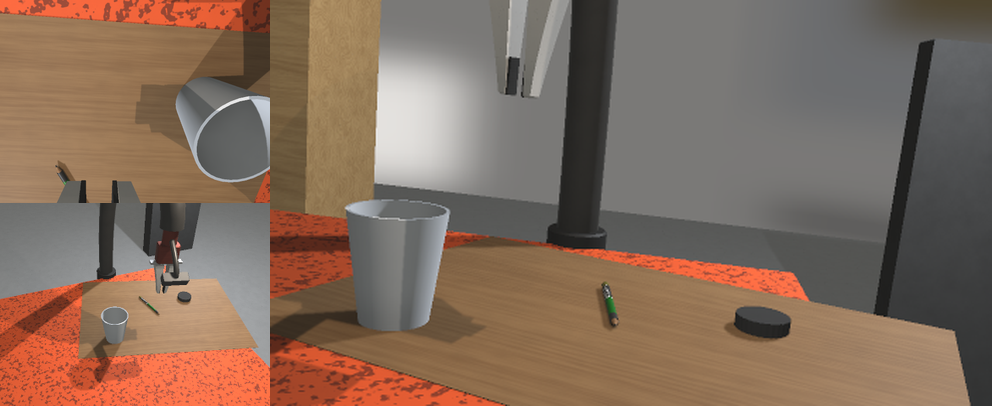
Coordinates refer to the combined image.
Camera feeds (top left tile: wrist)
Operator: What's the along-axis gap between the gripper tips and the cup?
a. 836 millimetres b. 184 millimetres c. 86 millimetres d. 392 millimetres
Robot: b
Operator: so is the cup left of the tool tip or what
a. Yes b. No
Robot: b
